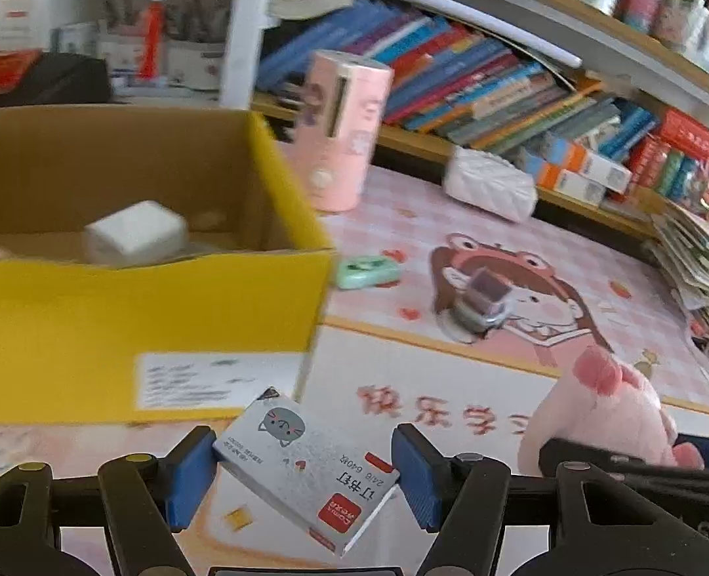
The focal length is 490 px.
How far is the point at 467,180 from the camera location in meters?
0.62

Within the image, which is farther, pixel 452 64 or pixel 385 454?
pixel 452 64

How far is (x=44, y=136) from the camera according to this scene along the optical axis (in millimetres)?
317

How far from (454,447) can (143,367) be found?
198 mm

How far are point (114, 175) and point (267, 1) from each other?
1.251 ft

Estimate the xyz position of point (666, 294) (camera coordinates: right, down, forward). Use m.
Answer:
(0.473, 0.002, 0.633)

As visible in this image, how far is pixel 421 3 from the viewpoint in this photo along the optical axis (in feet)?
1.99

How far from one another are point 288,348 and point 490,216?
0.47 m

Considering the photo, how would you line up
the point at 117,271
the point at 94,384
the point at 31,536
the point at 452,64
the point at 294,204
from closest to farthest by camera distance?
the point at 31,536 < the point at 117,271 < the point at 94,384 < the point at 294,204 < the point at 452,64

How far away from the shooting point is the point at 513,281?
0.51m

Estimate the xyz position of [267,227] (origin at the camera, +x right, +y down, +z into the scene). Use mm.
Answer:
(-59, -41, 327)

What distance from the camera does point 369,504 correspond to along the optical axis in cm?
12.0

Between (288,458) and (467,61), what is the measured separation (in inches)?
27.42

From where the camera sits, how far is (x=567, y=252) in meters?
0.63

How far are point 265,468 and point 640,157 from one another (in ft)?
2.69

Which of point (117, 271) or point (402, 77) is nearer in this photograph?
point (117, 271)

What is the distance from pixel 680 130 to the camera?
0.70 metres

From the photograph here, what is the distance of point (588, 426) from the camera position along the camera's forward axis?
7.39 inches

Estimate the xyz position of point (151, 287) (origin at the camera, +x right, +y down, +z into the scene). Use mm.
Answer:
(-87, -1, 199)

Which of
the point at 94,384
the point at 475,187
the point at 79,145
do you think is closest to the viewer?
the point at 94,384

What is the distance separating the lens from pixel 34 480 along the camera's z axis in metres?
0.07

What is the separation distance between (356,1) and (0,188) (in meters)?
0.55

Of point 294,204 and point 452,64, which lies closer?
point 294,204
